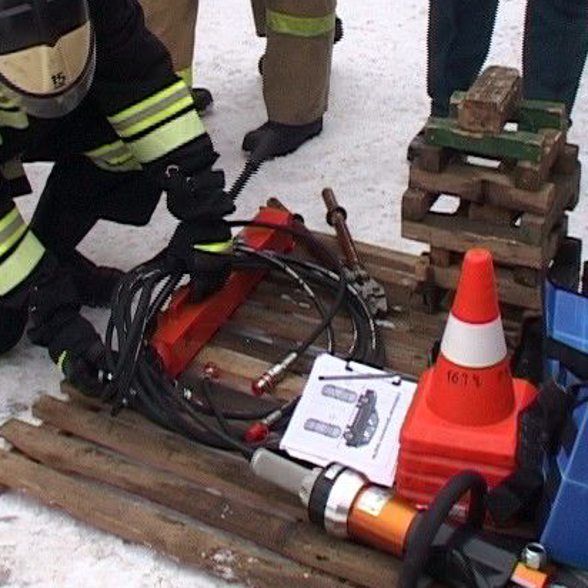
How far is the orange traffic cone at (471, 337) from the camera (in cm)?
232.0
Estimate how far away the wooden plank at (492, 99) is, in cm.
280.5
